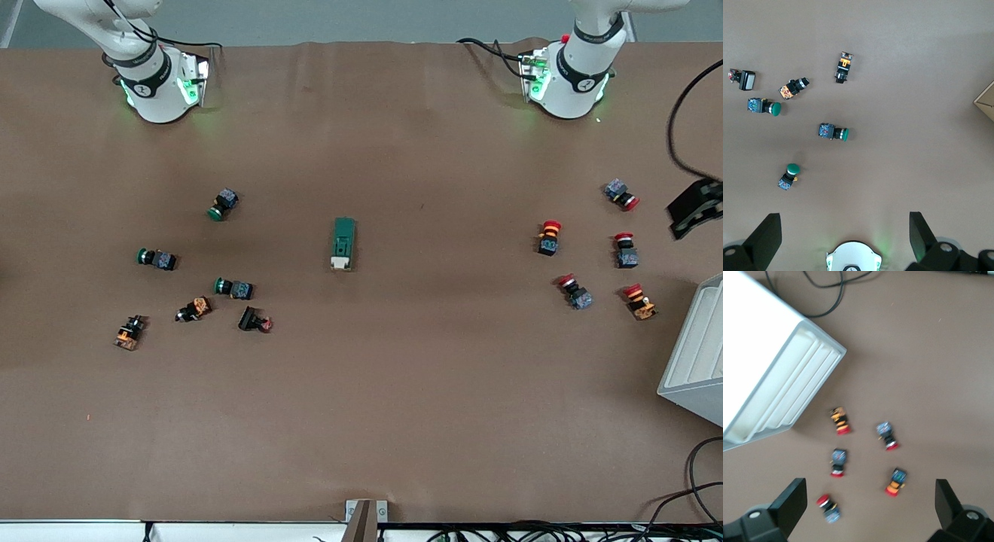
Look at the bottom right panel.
Operator: In this image, how far are the gripper's fingertips from the white slotted rack @ (765,367)? (in millimetres) Roughly is fine.
Robot: 295 mm
